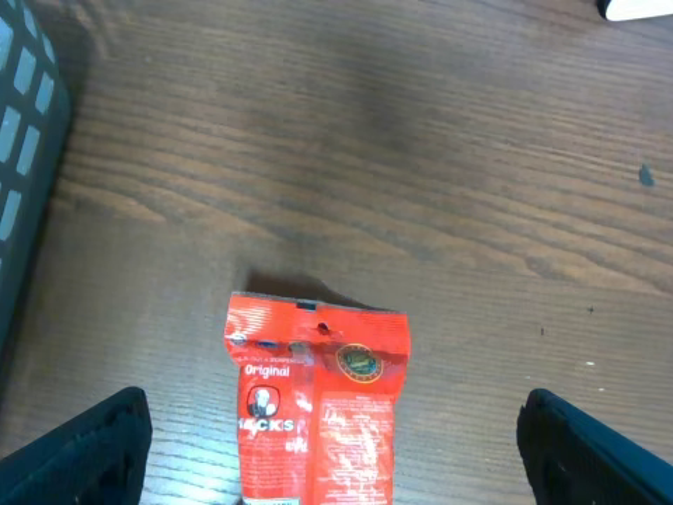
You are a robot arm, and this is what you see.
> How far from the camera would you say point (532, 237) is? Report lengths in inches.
12.3
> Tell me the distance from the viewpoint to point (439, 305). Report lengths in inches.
11.8
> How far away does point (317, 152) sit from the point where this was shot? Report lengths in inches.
12.2
